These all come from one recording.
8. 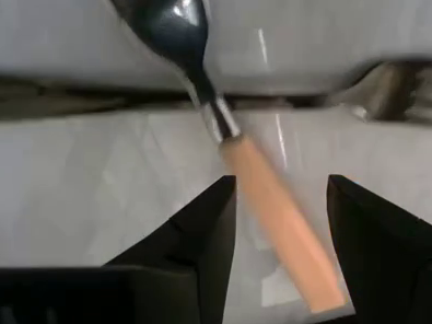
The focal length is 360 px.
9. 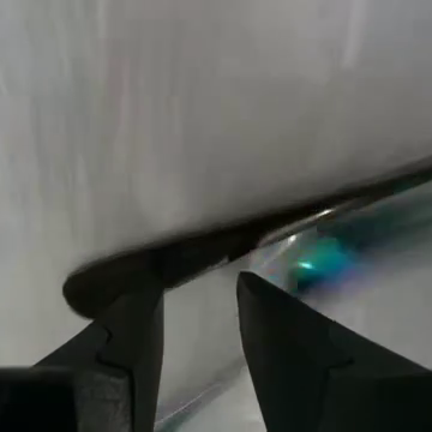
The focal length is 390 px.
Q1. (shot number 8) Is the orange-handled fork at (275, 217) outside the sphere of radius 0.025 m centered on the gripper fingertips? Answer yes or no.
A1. Yes.

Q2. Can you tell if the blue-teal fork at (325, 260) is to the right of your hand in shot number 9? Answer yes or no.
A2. Yes.

